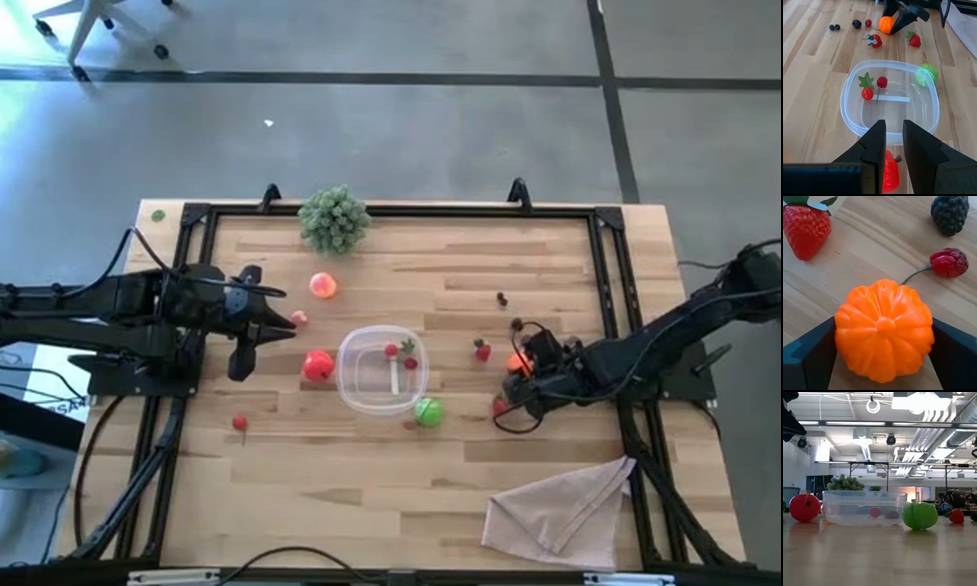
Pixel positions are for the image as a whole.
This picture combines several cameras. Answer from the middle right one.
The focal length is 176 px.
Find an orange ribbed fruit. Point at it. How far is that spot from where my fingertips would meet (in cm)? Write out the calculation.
Where the fingertips would meet: pixel (883, 324), depth ~ 10.9 cm
Orange ribbed fruit: pixel (883, 337), depth ~ 8.0 cm
Ahead = object depth - fingertip depth = 8.0 - 10.9 = -2.9 cm
Right of the fingertips ~ -0.3 cm
Down from the fingertips ~ 0.1 cm
Distance = sqrt(ahead**2 + right**2 + down**2) = sqrt((-2.9)**2 + (-0.3)**2 + 0.1**2) = 2.9 cm
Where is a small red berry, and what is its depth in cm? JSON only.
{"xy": [949, 262], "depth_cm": 10.3}
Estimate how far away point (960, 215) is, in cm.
10.9
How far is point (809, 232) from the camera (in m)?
0.107
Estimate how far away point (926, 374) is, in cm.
10.6
